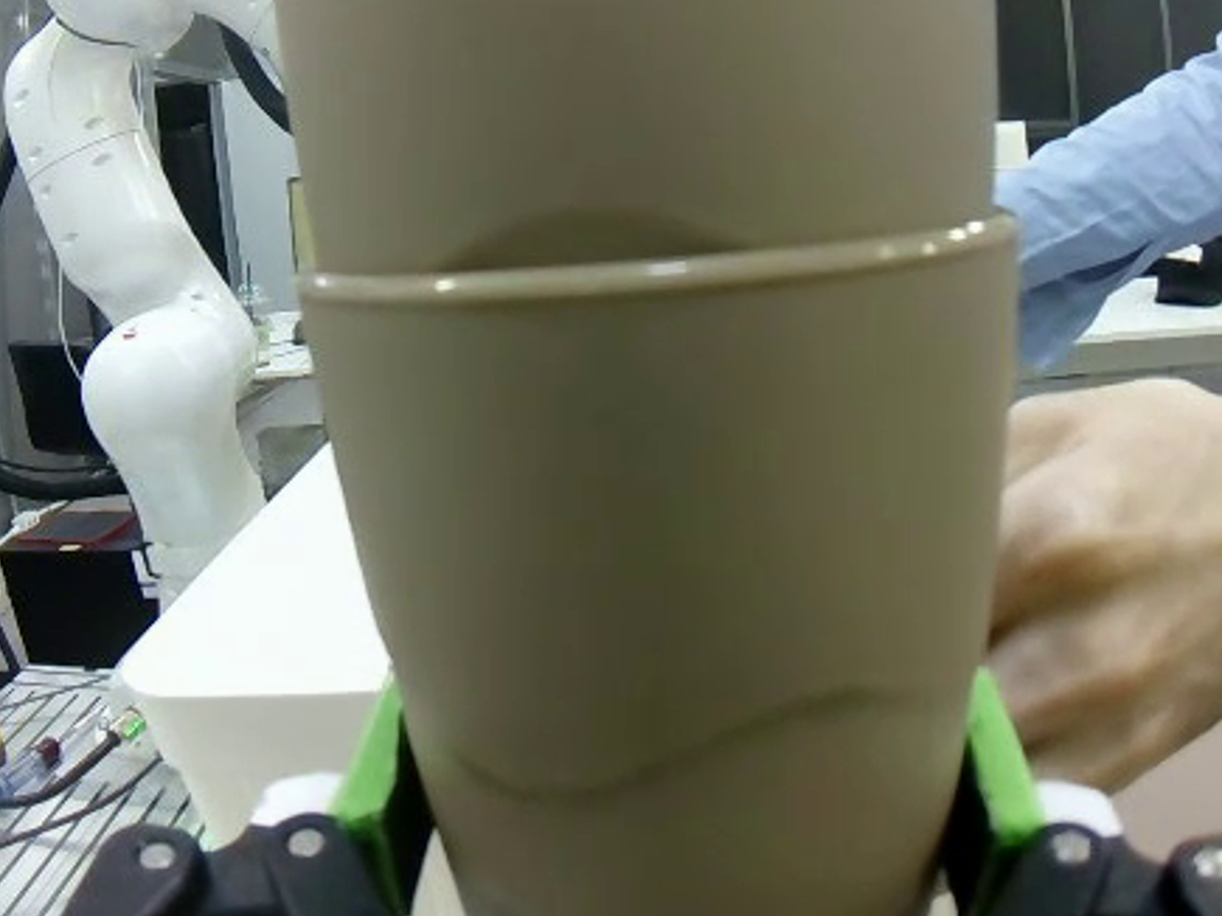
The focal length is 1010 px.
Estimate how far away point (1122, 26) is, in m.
5.297
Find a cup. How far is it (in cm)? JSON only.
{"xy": [669, 501], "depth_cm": 8.3}
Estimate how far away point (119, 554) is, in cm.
200.1
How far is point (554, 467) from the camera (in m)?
0.083
